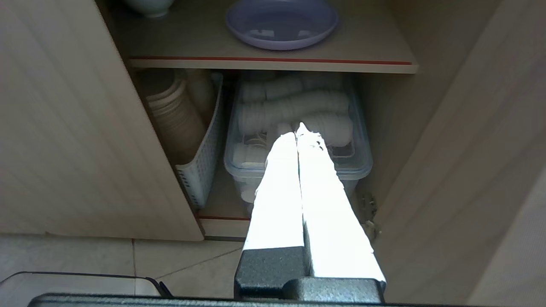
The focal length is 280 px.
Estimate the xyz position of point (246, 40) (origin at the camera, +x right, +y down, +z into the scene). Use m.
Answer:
(-0.044, -0.186, 0.446)

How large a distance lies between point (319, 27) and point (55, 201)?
63.7cm

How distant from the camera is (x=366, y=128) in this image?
0.658 meters

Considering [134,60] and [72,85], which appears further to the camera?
[134,60]

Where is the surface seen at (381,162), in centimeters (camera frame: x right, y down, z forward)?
(22.4, 1.6, 56.6)

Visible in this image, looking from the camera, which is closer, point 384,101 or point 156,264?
point 384,101

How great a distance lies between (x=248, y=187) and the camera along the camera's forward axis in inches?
24.32

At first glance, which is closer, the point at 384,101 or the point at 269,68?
the point at 269,68

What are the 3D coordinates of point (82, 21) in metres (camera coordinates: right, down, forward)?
(-0.196, -0.137, 0.280)

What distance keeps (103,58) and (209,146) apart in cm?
36.9

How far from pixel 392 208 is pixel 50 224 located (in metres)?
0.778

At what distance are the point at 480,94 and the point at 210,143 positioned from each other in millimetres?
539

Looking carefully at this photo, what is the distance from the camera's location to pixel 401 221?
477 millimetres

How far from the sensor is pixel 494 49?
0.887 ft

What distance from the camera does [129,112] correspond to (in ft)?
1.222

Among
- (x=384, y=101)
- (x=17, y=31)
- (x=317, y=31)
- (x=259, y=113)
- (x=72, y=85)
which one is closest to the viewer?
(x=17, y=31)

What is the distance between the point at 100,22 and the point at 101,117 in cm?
14.6

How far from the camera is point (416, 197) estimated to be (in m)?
0.427

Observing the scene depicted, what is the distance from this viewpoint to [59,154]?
17.69 inches

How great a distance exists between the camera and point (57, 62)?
1.040 feet

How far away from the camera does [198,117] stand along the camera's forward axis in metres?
0.649

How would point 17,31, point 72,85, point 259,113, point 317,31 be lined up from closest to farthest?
point 17,31 < point 72,85 < point 317,31 < point 259,113

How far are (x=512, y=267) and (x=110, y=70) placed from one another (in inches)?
18.57
